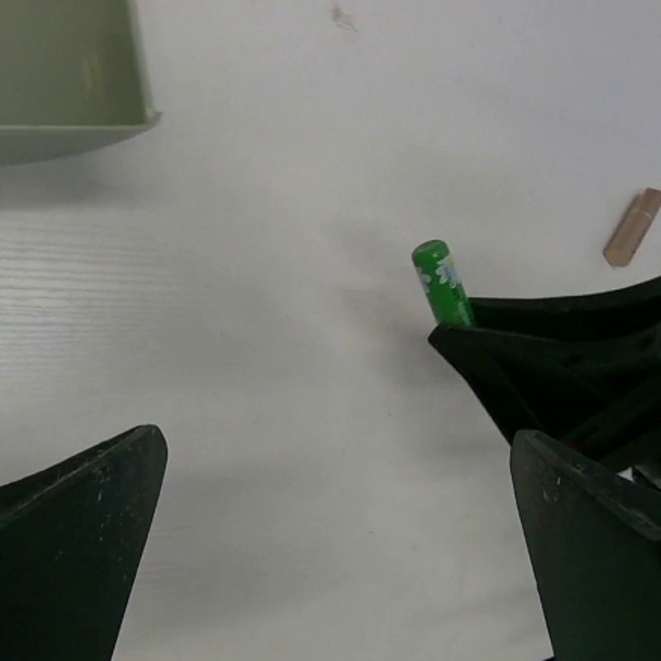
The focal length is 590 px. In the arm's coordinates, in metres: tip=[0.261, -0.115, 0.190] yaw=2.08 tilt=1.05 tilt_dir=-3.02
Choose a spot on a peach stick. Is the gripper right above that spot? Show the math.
Peach stick: at (633, 227)
Spot straight below the gripper: (160, 419)
Error right in the picture ≈ 0.370 m
Error up in the picture ≈ 0.153 m
Picture right, in the arm's axes = (cos(yaw), sin(yaw)) = (cos(2.08), sin(2.08)) = (-0.487, 0.873)
Picture up, in the arm's axes = (-sin(yaw), cos(yaw)) = (-0.873, -0.487)
Move = error right * picture right + error up * picture up = 0.370 * (-0.487, 0.873) + 0.153 * (-0.873, -0.487) = (-0.314, 0.248) m
Goal = tip + move = (0.261, -0.115) + (-0.314, 0.248) = (-0.053, 0.133) m
Distance to move = sqrt((-0.314)^2 + 0.248^2) = 0.400 m
Lined up (within 0.02 m)? 0.400 >= 0.02, so no
